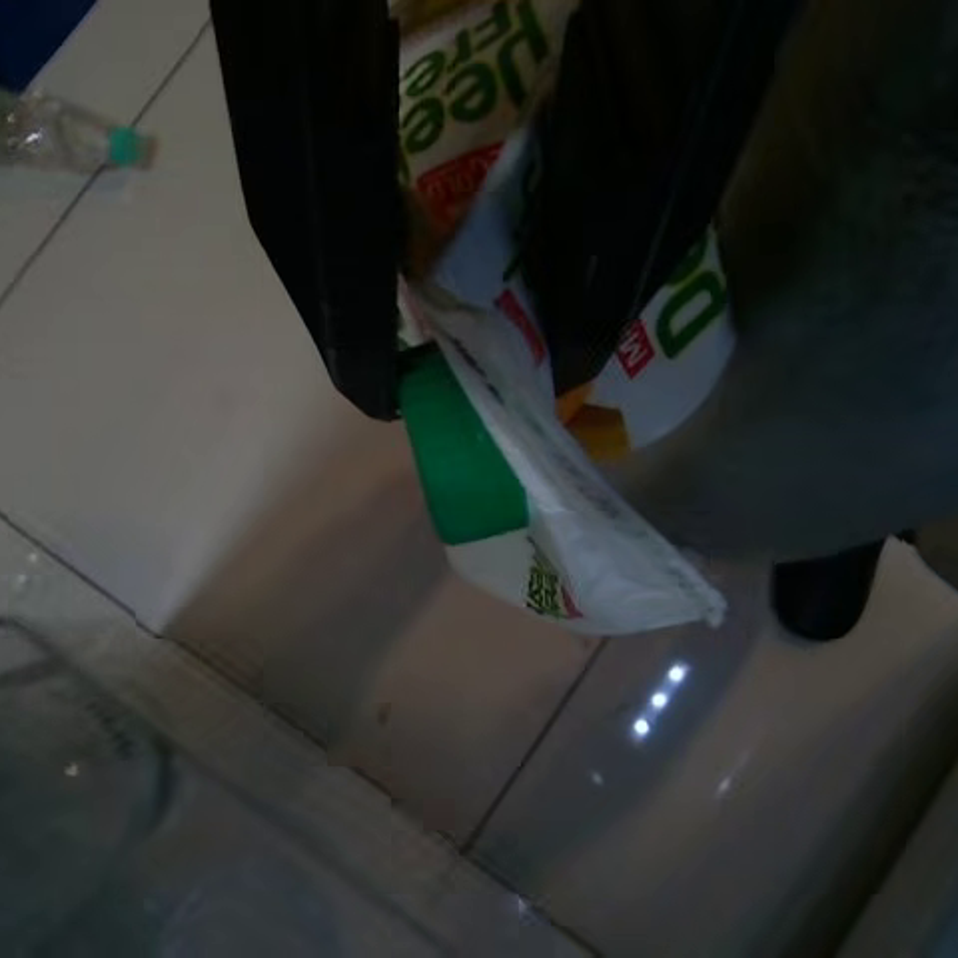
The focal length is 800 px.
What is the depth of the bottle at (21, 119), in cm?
66.7
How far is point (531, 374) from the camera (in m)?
0.087
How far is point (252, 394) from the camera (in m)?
0.650
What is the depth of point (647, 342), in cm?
10.6
